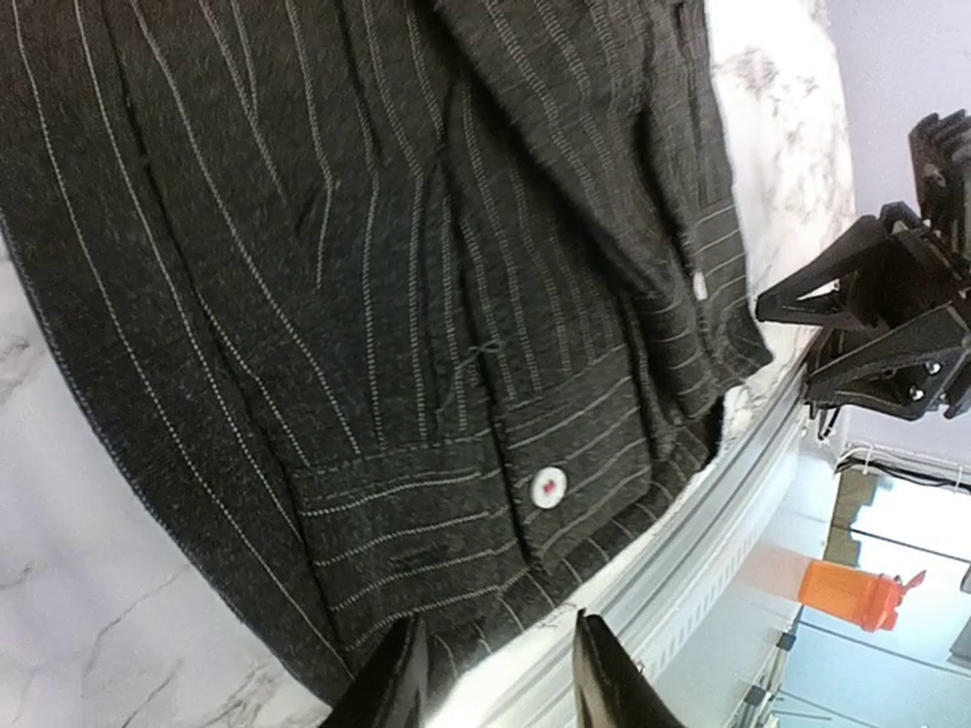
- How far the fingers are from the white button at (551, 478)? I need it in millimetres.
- around 51mm
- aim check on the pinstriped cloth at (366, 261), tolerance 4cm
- no
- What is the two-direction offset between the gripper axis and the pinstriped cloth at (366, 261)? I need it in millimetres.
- left by 27mm, up by 66mm
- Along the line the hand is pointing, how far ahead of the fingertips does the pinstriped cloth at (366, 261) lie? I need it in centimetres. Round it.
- around 4cm
